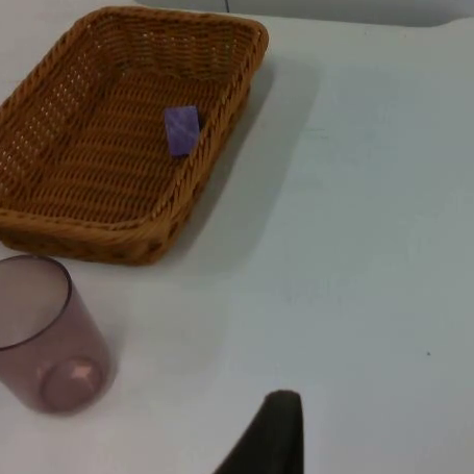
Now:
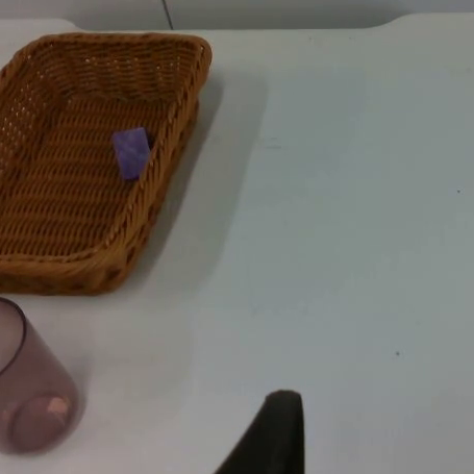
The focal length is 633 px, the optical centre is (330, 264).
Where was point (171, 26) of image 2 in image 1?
[228, 10]
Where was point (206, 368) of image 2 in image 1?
[238, 348]
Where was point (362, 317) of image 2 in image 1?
[396, 314]
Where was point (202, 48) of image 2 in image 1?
[260, 33]
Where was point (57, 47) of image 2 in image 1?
[117, 19]
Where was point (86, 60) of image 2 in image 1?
[144, 35]
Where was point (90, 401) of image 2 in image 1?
[121, 369]
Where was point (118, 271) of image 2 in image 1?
[159, 244]
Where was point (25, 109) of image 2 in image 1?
[80, 77]
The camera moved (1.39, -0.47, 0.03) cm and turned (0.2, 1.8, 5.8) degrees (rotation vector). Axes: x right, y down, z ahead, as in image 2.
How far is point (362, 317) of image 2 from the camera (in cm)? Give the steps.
Match in image 1: (396, 314)
Lens distortion: small
With the camera's turn undone = (396, 314) rotated by (-0.2, -1.8, -5.8) degrees = (381, 310)
Disparity in x = 381 - 362 = 19 px
Pixels from centre = 381 - 330 = 51 px
Depth = (focal length * move right - pixels from centre * move ahead) / disparity = (633 * 1.39 - 51 * 0.03) / 19 = (879.87 - 1.53) / 19 = 878.34 / 19 = 46.2 cm
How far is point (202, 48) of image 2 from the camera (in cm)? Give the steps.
Match in image 1: (260, 33)
Lens distortion: small
With the camera's turn undone = (260, 33) rotated by (-0.2, -1.8, -5.8) degrees = (217, 44)
Disparity in x = 217 - 202 = 15 px
Pixels from centre = 217 - 330 = -113 px
Depth = (focal length * move right - pixels from centre * move ahead) / disparity = (633 * 1.39 - (-113) * 0.03) / 15 = (879.87 - (-3.39)) / 15 = 883.26 / 15 = 58.9 cm
